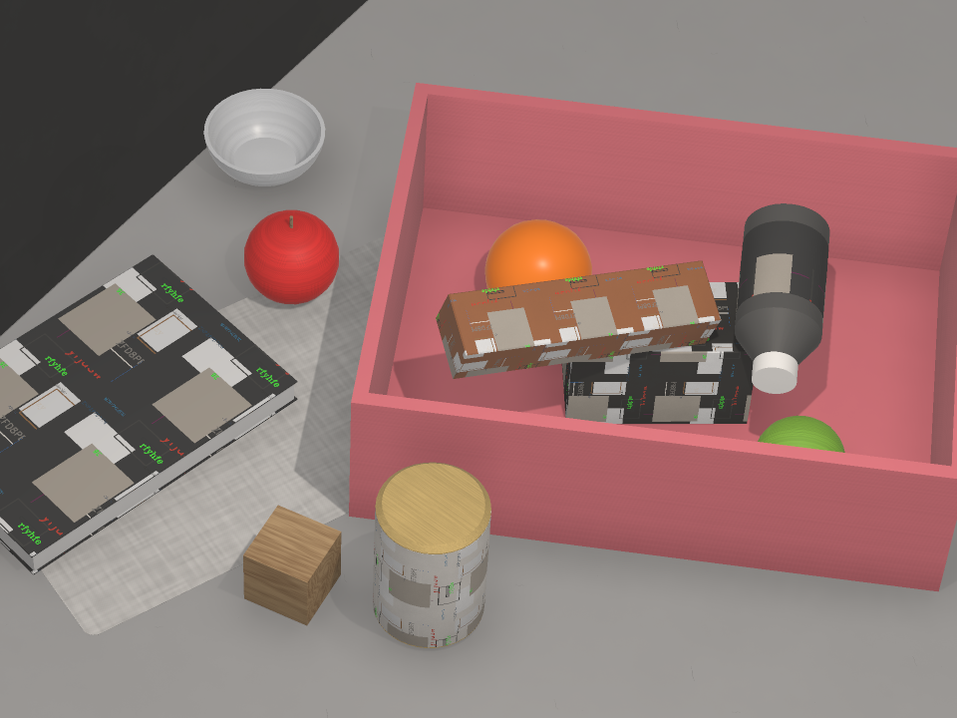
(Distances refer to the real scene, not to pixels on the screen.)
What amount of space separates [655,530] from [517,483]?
99 mm

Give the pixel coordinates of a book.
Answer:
[121,407]

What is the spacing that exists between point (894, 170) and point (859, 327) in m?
0.12

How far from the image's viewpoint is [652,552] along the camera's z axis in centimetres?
217.3

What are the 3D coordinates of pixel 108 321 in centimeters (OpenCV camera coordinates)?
(-26.0, -2.6, 226.4)

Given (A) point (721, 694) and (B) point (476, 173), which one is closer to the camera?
(A) point (721, 694)

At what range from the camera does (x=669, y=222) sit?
2.35m

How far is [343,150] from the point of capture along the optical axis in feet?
7.91

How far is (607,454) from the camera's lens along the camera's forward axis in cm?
210.1

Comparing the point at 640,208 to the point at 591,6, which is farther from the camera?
the point at 591,6

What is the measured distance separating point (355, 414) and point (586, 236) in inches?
12.87

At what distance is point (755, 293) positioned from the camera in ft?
7.08

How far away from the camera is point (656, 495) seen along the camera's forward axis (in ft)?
6.98

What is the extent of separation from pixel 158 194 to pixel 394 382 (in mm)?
250

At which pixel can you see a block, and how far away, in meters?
[292, 564], 2.098 meters

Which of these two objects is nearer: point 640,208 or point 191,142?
point 640,208

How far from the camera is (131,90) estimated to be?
112.10 inches

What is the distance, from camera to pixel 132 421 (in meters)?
2.21

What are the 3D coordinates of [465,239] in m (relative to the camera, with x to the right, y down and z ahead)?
(-0.010, -0.087, 2.353)
